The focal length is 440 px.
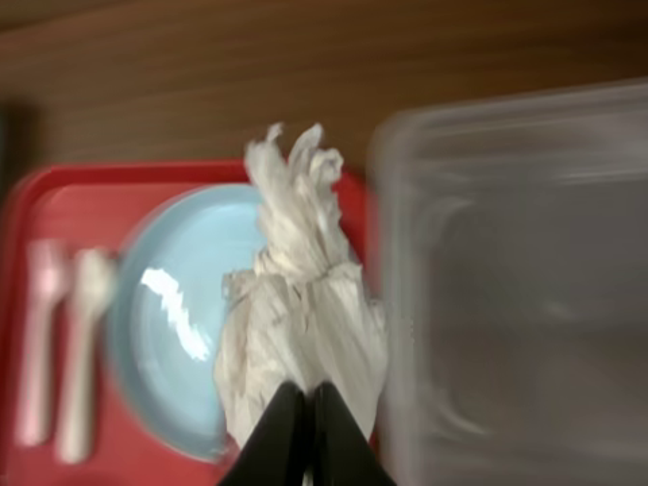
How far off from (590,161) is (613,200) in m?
0.027

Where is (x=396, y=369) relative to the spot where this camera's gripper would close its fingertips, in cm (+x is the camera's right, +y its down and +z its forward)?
(5.0, 4.7, 18.9)

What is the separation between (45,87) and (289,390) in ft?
1.349

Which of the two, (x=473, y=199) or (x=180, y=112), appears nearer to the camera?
(x=473, y=199)

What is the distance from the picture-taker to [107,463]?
312mm

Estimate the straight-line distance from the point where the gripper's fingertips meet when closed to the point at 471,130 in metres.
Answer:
0.156

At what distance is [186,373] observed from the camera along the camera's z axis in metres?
0.309

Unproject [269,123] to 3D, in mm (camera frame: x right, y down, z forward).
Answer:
(-41, -90, 327)

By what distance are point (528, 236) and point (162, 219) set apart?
249mm

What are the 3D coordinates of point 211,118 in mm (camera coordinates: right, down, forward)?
(-88, -97, 337)

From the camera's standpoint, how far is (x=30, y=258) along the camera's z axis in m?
0.349

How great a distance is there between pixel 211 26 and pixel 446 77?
0.192m

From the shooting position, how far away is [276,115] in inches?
12.88

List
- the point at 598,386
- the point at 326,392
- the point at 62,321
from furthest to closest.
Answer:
the point at 62,321
the point at 598,386
the point at 326,392

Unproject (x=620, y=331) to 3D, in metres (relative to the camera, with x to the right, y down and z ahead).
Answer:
(0.175, 0.052, 0.264)

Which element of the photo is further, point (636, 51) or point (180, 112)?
point (180, 112)

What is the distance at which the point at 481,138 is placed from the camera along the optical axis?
8.72 inches

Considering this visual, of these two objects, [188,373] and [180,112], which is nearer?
[188,373]

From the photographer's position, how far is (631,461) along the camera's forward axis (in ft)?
0.833

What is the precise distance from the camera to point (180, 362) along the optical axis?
31.1 centimetres

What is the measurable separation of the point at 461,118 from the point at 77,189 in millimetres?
304

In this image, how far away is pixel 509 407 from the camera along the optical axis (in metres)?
0.269

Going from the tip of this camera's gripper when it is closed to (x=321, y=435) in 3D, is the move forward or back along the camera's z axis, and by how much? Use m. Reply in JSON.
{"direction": "back", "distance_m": 0.026}

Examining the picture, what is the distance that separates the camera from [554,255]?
27.6cm

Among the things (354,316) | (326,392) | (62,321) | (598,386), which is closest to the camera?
(326,392)

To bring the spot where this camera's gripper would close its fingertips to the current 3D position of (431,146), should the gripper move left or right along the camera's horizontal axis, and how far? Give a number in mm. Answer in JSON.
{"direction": "right", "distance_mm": 54}

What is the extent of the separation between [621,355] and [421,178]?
0.518 feet
